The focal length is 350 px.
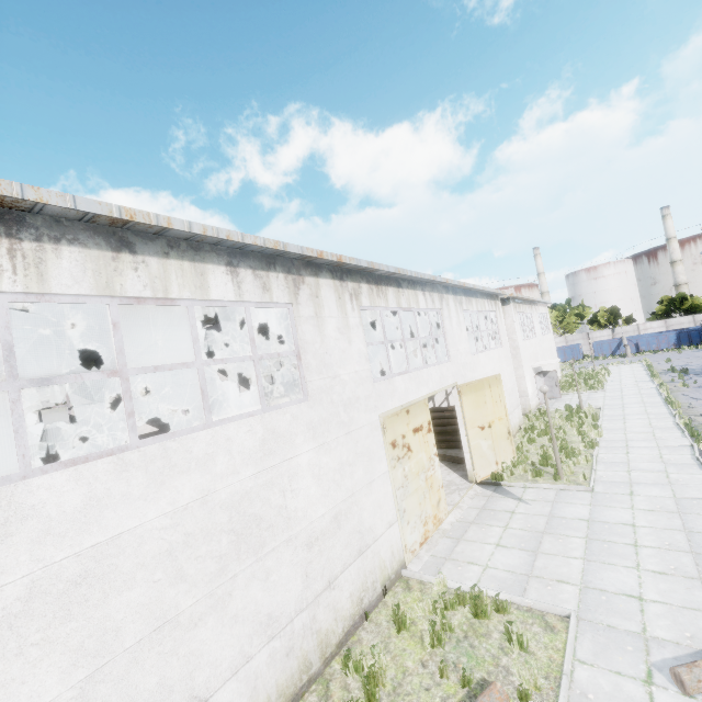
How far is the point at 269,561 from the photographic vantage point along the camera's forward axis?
599 centimetres

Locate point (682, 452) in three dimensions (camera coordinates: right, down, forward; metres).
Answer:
(12.54, 3.83, 13.27)

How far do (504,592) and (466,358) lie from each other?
9233mm

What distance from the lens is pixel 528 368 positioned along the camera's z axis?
962 inches

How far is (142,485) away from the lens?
467cm

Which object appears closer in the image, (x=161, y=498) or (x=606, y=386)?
(x=161, y=498)

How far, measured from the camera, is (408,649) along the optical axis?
6.65 metres

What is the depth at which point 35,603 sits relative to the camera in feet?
12.2

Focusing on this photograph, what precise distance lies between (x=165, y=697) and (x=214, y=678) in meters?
0.70

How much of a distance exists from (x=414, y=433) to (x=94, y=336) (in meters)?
13.4

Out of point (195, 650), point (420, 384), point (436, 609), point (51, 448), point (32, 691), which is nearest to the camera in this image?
point (32, 691)

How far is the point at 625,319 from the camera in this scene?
53.7 metres

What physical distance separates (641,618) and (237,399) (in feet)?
73.6

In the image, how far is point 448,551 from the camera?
9.61 meters

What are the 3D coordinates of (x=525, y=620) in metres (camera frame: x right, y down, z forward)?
(3.41, 5.25, 6.85)

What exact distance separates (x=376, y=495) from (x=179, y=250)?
22.5ft

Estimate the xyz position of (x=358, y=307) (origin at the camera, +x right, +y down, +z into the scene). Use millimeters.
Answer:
(189, -1148, 9297)

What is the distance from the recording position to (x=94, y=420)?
17.8 metres

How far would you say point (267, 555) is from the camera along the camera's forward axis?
5.97m

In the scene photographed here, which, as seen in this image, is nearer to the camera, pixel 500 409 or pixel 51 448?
pixel 500 409

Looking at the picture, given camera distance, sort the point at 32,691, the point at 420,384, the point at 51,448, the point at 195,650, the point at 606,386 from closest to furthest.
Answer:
the point at 32,691 → the point at 195,650 → the point at 420,384 → the point at 51,448 → the point at 606,386

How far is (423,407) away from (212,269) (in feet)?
25.3

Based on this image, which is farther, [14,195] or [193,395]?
[193,395]
